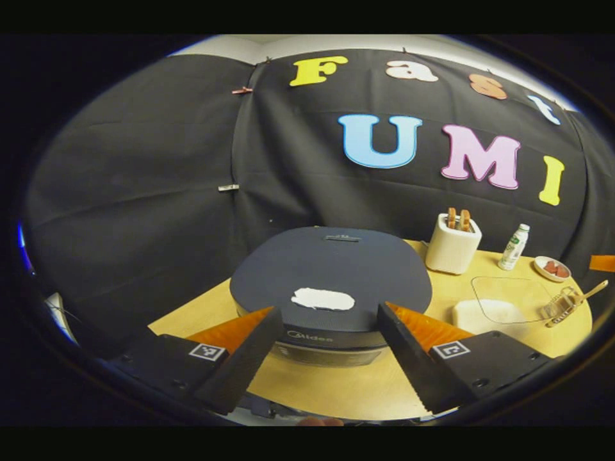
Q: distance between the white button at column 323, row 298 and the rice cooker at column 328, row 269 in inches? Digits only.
2.4
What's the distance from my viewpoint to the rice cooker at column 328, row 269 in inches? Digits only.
10.2
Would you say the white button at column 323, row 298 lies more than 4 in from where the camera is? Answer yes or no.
yes
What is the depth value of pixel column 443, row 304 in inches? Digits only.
15.0
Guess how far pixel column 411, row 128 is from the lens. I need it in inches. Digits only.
25.1
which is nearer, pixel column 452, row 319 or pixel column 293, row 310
pixel column 293, row 310
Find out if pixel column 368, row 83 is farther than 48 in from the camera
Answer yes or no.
no
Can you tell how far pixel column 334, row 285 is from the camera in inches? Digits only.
9.0
